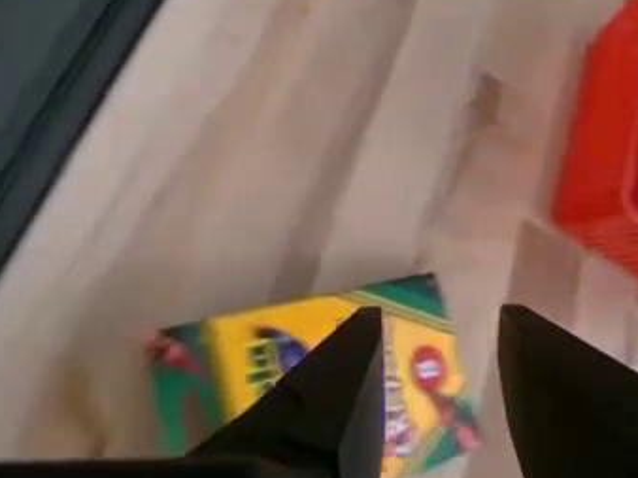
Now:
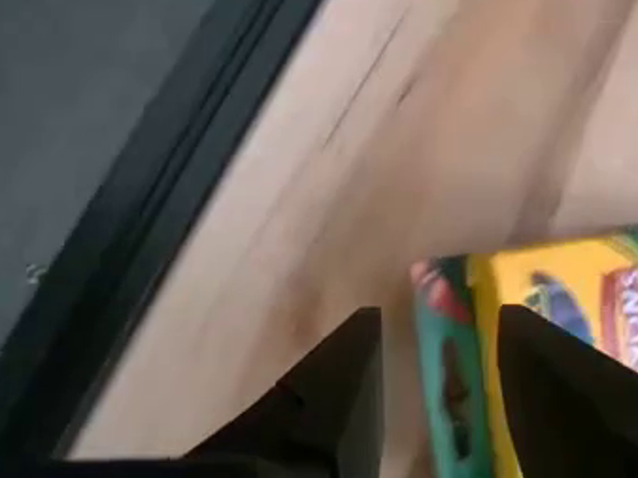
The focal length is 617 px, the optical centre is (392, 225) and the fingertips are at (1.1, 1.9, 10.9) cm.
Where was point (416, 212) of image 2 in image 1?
[172, 293]
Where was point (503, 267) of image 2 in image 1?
[223, 326]
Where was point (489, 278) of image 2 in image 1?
[213, 337]
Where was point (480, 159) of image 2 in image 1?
[233, 244]
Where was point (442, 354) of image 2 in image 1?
[185, 408]
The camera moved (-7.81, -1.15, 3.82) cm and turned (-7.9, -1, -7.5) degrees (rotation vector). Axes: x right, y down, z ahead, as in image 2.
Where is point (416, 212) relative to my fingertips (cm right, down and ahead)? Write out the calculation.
Match in image 1: (172, 293)
Lens distortion: small
Corrected for the turn = (172, 293) rotated by (7.9, 1, 7.5) degrees = (183, 179)
Parallax in x = 183 - 416 = -233 px
Pixels from centre = 183 - 392 = -209 px
Depth = (focal length · move right - pixels from centre · move ahead) / parallax = (617 · (-7.81) - (-209) · 3.82) / (-233) = (-4818.77 - (-798.38)) / (-233) = -4020.39 / (-233) = 17.3 cm
Right of the camera = (x - centre x) · depth / focal length = (416 - 392) · 17.3 / 617 = 0.7 cm
Down from the camera = (y - centre y) · depth / focal length = (212 - 225) · 17.3 / 617 = -0.4 cm
From the fingertips = (right, down, depth) - fingertips = (0.7, -0.4, 17.3) - (1.1, 1.9, 10.9) = (-0.4, -2.3, 6.4) cm
Would closing now pinch that exact spot? no
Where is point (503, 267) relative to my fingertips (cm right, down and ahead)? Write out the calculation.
Match in image 1: (223, 326)
Lens distortion: small
Corrected for the turn = (223, 326) rotated by (7.9, 1, 7.5) degrees = (230, 218)
Parallax in x = 230 - 503 = -273 px
Pixels from centre = 230 - 392 = -162 px
Depth = (focal length · move right - pixels from centre · move ahead) / parallax = (617 · (-7.81) - (-162) · 3.82) / (-273) = (-4818.77 - (-618.84)) / (-273) = -4199.93 / (-273) = 15.4 cm
Right of the camera = (x - centre x) · depth / focal length = (503 - 392) · 15.4 / 617 = 2.8 cm
Down from the camera = (y - centre y) · depth / focal length = (267 - 225) · 15.4 / 617 = 1.0 cm
From the fingertips = (right, down, depth) - fingertips = (2.8, 1.0, 15.4) - (1.1, 1.9, 10.9) = (1.7, -0.9, 4.5) cm
Would closing now pinch that exact spot? no
